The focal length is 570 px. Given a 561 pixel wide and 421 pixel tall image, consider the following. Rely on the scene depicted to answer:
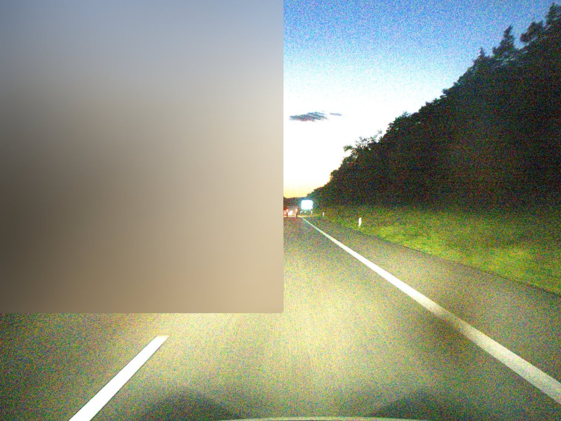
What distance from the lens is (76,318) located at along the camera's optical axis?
25.9ft

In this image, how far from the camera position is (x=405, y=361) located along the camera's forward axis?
5.79 m

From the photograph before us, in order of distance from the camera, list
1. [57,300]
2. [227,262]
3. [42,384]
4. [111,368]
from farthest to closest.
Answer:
[227,262] → [57,300] → [111,368] → [42,384]

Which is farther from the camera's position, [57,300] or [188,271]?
[188,271]

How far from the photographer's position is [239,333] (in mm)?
7054

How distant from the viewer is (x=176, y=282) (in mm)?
11872

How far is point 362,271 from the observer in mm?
14731

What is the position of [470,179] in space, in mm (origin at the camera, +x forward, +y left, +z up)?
(36312, -12303, 1938)

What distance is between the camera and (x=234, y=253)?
64.0ft

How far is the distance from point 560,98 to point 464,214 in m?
20.0

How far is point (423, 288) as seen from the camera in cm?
1156

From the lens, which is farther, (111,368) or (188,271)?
(188,271)

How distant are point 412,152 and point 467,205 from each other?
80.2 feet

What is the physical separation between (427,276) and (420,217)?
29150 millimetres

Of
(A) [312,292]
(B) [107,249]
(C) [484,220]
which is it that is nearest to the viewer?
(A) [312,292]

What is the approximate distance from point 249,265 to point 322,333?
29.2 ft

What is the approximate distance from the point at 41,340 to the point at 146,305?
246 centimetres

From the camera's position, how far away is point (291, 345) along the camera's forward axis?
6502 millimetres

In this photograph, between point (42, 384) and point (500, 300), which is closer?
point (42, 384)

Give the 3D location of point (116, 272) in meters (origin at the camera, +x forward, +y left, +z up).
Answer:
(13.49, 3.85, -1.39)

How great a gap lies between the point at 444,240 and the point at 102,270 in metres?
15.4

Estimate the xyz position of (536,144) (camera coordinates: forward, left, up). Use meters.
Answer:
(29.55, -13.61, 3.36)

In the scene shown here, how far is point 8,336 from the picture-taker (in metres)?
6.81
